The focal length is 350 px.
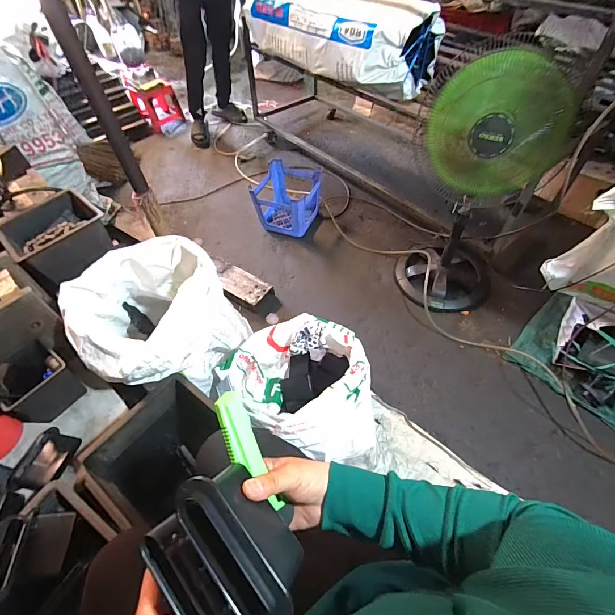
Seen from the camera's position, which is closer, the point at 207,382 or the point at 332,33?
the point at 207,382

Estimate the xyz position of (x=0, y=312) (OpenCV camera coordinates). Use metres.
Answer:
(-0.652, 0.010, 0.737)

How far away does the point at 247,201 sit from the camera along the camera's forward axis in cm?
193.8

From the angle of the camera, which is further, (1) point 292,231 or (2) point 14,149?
(1) point 292,231

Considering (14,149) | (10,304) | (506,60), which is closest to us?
(10,304)

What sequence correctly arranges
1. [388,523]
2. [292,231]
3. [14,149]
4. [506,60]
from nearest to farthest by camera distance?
[388,523] → [506,60] → [14,149] → [292,231]

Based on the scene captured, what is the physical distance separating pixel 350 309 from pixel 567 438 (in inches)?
34.66

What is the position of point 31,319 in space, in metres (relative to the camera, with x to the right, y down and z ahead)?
(-0.619, 0.027, 0.779)

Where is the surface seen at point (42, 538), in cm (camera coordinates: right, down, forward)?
(-46.2, 40.3, 60.6)

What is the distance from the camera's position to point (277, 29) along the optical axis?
165.7 centimetres

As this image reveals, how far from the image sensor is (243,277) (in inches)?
60.96

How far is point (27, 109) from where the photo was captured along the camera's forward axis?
1.362 metres

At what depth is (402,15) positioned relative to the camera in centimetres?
128.8

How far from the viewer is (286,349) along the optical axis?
1.037 meters

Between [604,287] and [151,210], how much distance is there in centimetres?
169.4

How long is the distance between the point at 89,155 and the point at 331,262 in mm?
1605

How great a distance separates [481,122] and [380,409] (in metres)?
0.929

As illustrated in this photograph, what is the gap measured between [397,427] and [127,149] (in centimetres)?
143.8

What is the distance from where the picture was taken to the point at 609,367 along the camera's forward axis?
3.658 ft

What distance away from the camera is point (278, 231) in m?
1.776

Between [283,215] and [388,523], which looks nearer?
[388,523]

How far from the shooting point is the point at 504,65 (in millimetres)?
881

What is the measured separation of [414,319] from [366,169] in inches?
40.20
